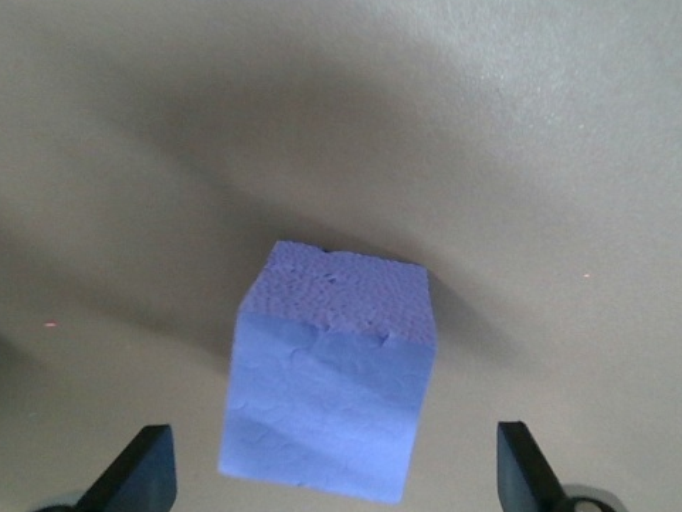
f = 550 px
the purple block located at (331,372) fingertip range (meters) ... 0.021
